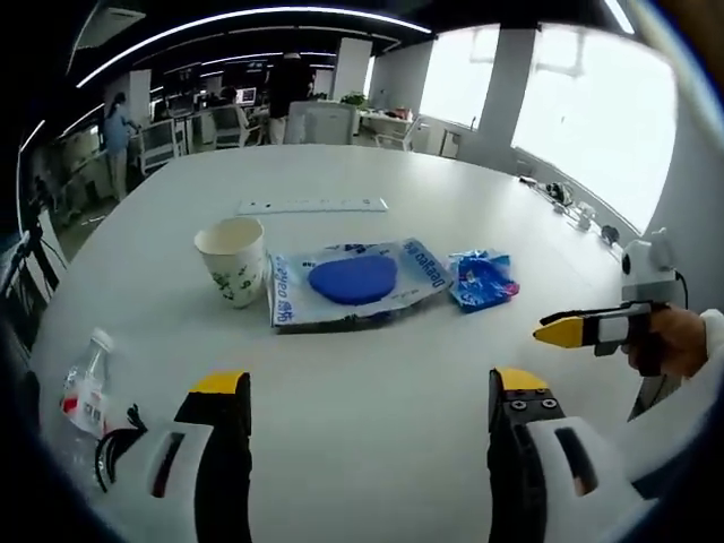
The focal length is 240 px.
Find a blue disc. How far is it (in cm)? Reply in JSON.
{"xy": [358, 278], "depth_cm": 28.0}
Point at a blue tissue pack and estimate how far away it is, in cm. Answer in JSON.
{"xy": [484, 278], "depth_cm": 32.6}
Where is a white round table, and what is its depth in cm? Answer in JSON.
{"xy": [373, 385], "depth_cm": 19.8}
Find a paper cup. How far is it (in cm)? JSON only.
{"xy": [231, 260], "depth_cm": 18.9}
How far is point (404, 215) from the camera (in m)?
0.46
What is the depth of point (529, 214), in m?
0.67
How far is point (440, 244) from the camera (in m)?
0.40
